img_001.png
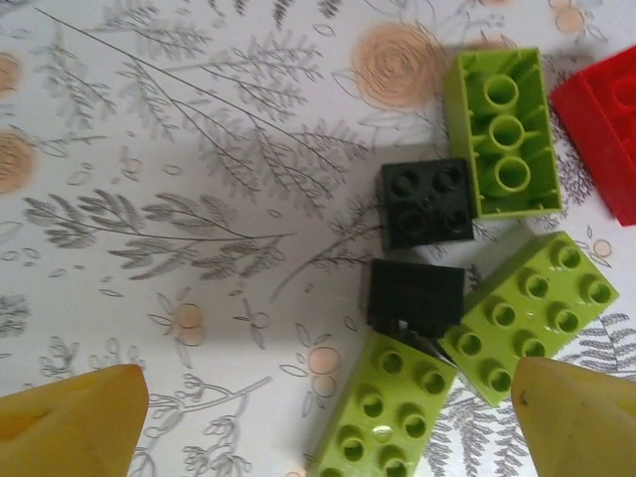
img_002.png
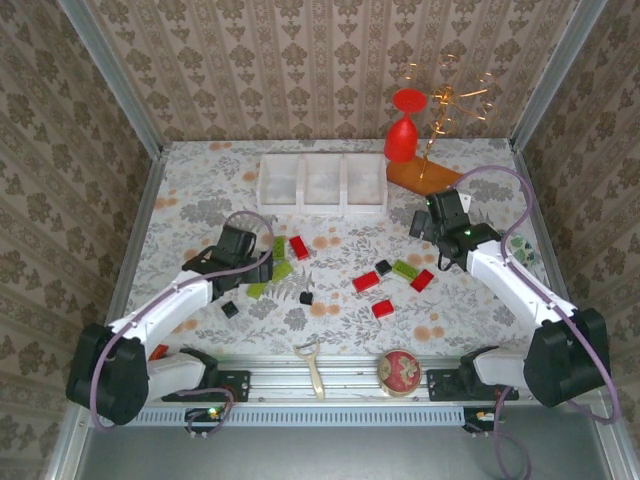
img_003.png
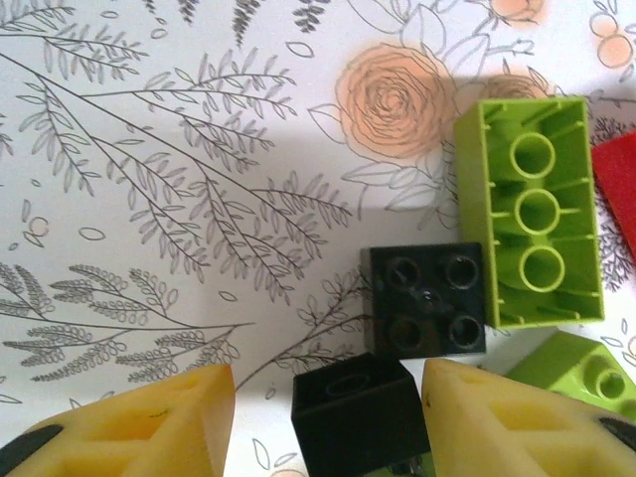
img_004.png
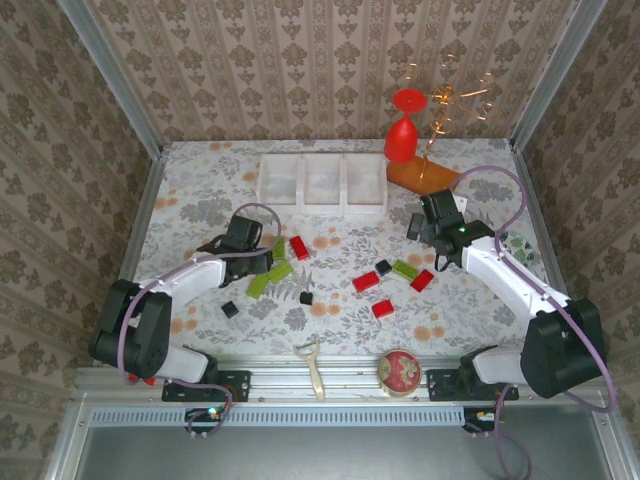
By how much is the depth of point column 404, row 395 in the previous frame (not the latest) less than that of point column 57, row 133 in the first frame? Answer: 2.8 inches
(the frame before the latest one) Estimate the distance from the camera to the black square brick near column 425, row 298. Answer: 4.2 inches
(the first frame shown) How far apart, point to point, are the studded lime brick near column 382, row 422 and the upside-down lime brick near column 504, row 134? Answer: 4.6 inches
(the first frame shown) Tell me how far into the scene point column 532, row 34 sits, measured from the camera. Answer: 6.7 inches
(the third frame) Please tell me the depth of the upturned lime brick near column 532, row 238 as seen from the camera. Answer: 4.4 inches
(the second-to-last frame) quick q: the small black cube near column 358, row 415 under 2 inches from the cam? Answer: no
